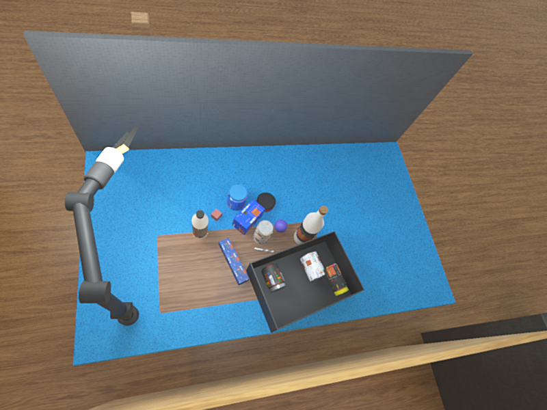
> Quick check: how far is the box near (x=248, y=216) from the can near (x=267, y=201)? A rough figure will do. Tell me briefly.
About 14cm.
> Ranking the can near (x=267, y=201) and the spot at pixel (x=308, y=331) by distance from the camera, which comes out farther? Tell me briefly.
The spot at pixel (x=308, y=331) is further away.
> Please estimate how far the ball near (x=280, y=225) lies from the jar near (x=236, y=197). A rough figure will do. Tell me briefly.
~22cm
> The box near (x=248, y=216) vs the spot at pixel (x=0, y=147), which is nearer the lens? Tell me briefly.
The box near (x=248, y=216) sits closer.
> The ball near (x=280, y=225) — depth? A rough figure will do. Tell me briefly.
The camera is 147cm from the ball near (x=280, y=225).
> In this picture, how far from the camera is the jar near (x=236, y=197)? A rough figure will do. Tell me briefly.
It's 142cm away.
